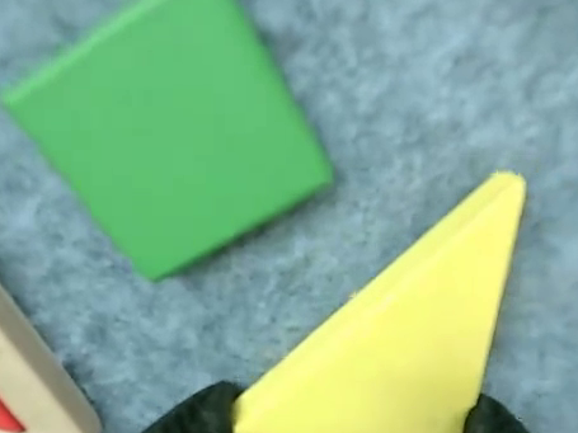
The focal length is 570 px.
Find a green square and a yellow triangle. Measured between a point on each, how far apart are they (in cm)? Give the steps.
Green square: pixel (167, 127), depth ≈ 8.2 cm
Yellow triangle: pixel (389, 400), depth ≈ 10.7 cm
Gap in the image plane ≈ 5.7 cm
Depth gap = 10.7 - 8.2 = 2.5 cm
Distance = √(gap in the image plane² + depth gap²) = √(5.7² + 2.5²) = 6.2 cm
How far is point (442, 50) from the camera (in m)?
0.09
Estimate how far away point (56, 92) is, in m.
0.08
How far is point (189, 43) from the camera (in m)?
0.08
